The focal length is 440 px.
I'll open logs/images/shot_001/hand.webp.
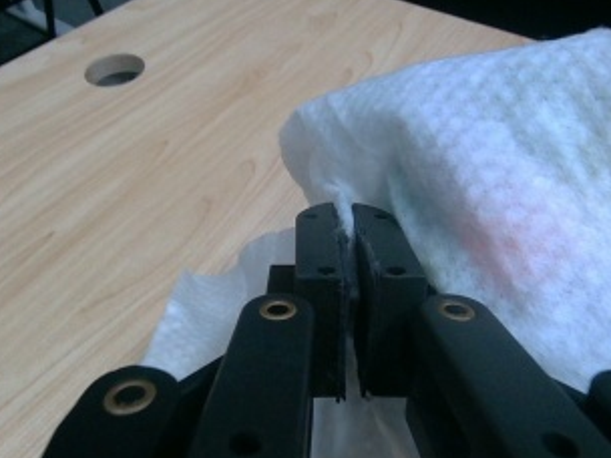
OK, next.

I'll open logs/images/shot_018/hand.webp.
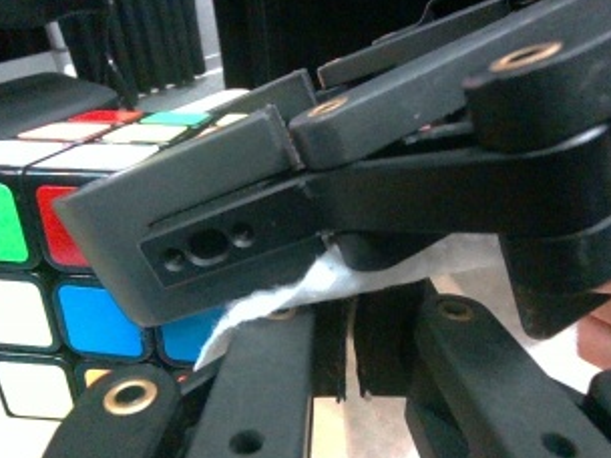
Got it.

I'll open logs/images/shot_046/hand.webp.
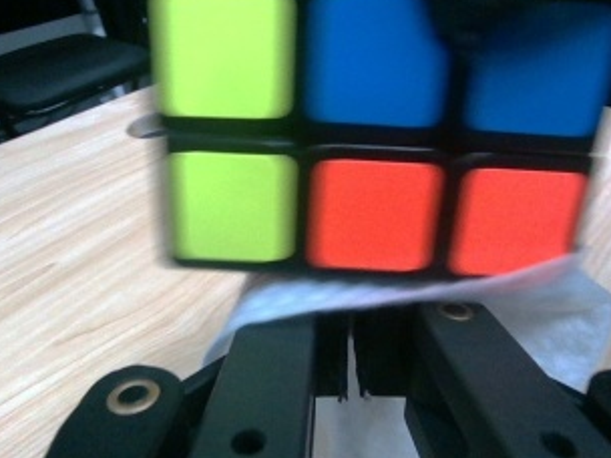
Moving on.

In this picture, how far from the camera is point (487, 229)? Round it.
5cm.

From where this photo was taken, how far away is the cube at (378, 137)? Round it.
5cm.

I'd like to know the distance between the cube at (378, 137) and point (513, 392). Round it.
5cm.

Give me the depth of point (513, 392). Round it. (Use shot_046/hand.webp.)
6cm.

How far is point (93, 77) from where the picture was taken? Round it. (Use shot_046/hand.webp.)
100cm.

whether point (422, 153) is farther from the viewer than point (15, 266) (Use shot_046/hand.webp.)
No.

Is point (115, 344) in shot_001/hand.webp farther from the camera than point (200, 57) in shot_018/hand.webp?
No.

